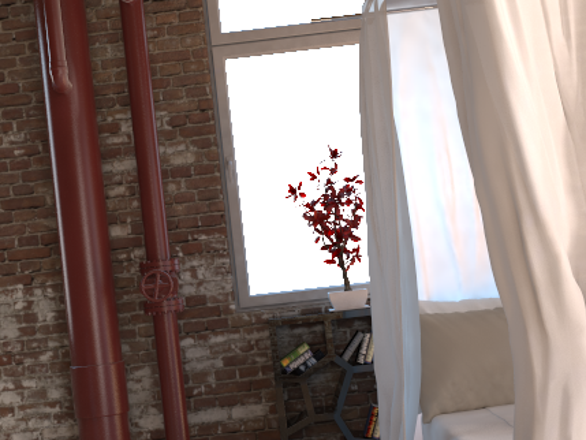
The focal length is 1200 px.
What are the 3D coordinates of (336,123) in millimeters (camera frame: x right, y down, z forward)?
(226, -502, 6316)

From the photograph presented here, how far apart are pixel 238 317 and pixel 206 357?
0.26 m

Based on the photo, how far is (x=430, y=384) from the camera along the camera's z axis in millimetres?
4576

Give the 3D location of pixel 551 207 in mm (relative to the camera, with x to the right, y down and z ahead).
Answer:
(564, -28, 2664)

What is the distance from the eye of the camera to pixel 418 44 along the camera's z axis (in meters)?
4.95

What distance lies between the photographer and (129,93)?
19.7ft

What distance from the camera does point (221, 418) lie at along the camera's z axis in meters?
6.16

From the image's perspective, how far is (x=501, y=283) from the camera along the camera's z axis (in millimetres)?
2809

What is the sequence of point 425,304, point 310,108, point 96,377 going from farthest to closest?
point 310,108 > point 96,377 > point 425,304

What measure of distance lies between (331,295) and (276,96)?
113 centimetres

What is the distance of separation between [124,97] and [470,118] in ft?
11.8

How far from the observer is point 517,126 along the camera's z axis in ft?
8.72

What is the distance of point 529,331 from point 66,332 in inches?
151

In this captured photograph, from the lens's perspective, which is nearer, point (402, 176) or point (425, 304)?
point (402, 176)

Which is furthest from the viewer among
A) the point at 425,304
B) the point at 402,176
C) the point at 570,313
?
the point at 425,304

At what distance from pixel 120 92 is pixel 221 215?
83 cm

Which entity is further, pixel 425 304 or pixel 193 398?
pixel 193 398

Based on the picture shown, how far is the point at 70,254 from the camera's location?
588 centimetres

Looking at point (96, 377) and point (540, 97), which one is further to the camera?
point (96, 377)

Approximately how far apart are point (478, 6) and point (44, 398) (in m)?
4.08

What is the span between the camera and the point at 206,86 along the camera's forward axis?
20.4ft

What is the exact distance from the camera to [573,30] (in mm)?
2756

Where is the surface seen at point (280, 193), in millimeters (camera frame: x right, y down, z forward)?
(-65, -138, 6299)
